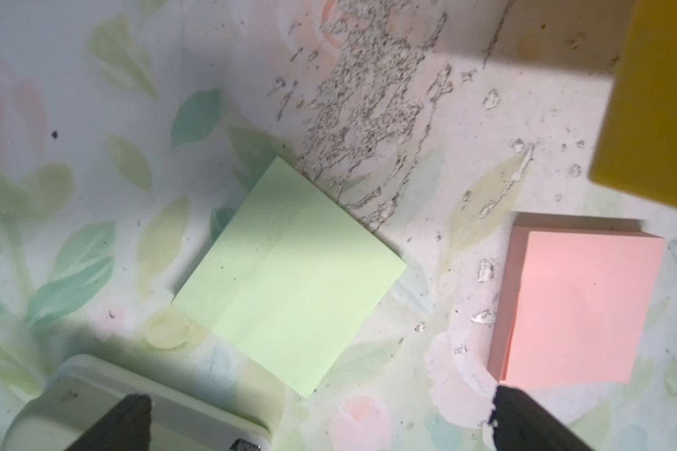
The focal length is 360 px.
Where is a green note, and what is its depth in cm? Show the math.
Location: (296, 273)
Edge pixels: (240, 349), (342, 210)
Apparent size = √((342 − 240)² + (349 − 210)²) = 172 px
Real size ≈ 7.5 cm
Depth = focal length × real size / apparent size = 360 × 7.5 / 172 = 15.7 cm
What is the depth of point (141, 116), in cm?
14.6
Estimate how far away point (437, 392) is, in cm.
19.2
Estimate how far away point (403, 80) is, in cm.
15.8
